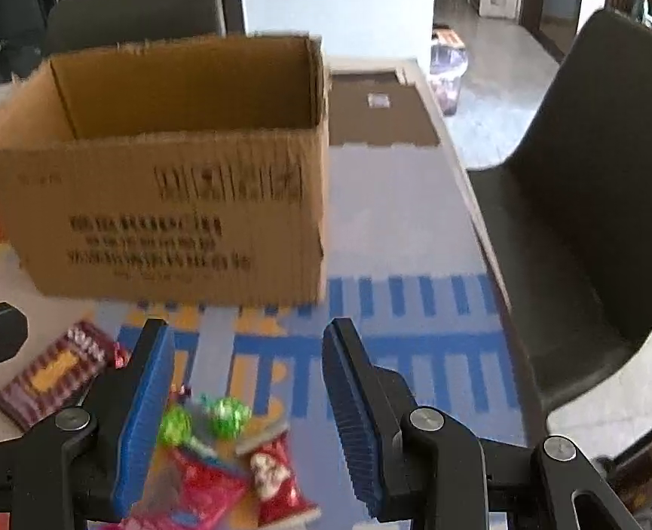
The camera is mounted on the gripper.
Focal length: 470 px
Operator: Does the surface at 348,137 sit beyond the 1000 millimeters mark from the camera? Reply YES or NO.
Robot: NO
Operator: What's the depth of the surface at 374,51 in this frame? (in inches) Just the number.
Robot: 53.9
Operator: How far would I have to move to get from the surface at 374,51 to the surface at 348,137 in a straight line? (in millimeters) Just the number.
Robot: 1031
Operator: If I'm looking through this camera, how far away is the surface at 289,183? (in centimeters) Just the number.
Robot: 24.7
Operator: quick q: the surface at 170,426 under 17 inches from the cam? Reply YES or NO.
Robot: YES
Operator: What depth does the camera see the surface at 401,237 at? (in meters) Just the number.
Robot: 0.389
